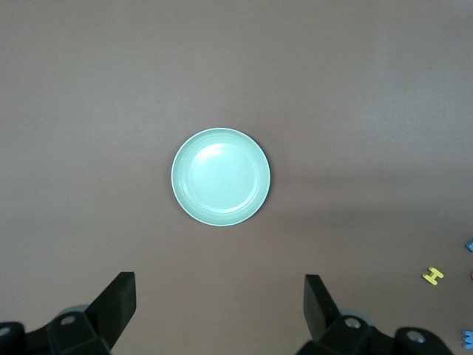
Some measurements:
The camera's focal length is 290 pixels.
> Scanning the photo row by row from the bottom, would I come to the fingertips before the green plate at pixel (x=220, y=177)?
Yes
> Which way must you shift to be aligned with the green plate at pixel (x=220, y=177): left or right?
Left
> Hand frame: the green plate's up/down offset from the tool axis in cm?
3.1 cm up
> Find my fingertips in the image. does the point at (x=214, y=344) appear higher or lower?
Lower
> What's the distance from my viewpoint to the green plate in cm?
59.9 cm
